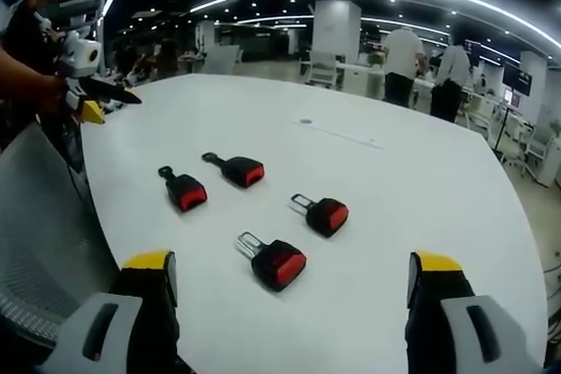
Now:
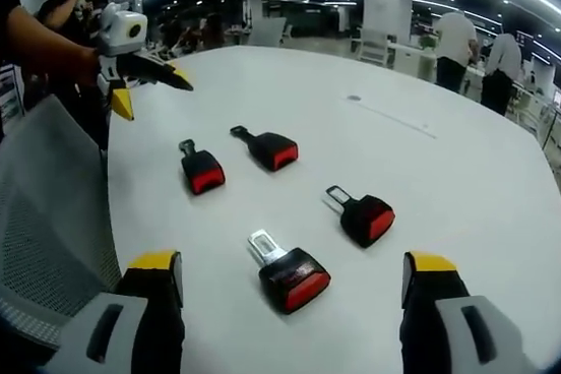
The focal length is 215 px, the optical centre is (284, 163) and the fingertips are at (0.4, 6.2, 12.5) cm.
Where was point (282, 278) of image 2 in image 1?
[271, 261]
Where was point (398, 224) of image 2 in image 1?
[353, 218]
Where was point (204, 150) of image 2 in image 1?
[184, 174]
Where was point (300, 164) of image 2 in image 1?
[265, 182]
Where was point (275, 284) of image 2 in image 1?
[266, 266]
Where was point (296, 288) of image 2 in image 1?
[283, 266]
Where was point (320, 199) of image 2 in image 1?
[287, 205]
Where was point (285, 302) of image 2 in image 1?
[275, 278]
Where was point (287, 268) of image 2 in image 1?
[273, 254]
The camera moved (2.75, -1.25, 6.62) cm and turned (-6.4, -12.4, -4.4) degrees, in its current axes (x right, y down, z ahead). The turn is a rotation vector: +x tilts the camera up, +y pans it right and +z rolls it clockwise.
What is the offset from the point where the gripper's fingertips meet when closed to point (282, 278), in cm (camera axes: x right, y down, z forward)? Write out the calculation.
In image 1: (271, 261)
Lens distortion: significant, but it mostly cancels in the depth
With the camera's turn undone = (271, 261) rotated by (6.4, 12.4, 4.4) degrees = (311, 234)
Parallax in y = 234 - 278 = -44 px
Pixels from centre = 234 - 163 = 71 px
Depth = (focal length · move down - pixels from centre · move ahead) / parallax = (215 · (-1.25) - 71 · 6.62) / (-44) = (-268.75 - 470.02) / (-44) = -738.77 / (-44) = 16.8 cm
Right of the camera ≈ -0.2 cm
Down from the camera ≈ 10.1 cm
From the fingertips = (right, down, depth) - fingertips = (-0.2, 10.1, 16.8) - (0.4, 6.2, 12.5) = (-0.6, 3.9, 4.3) cm
Is that point where the fingertips would close? no
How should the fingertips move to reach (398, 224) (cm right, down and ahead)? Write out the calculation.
In image 1: (353, 218)
Lens distortion: too large to triangulate
Depth ≈ 22.5 cm
Right of the camera ≈ 13.8 cm
Down from the camera ≈ 7.3 cm
From the fingertips = (right, down, depth) - fingertips = (13.8, 7.3, 22.5) - (0.4, 6.2, 12.5) = (13.4, 1.1, 10.0) cm
Is that point where the fingertips would close? no
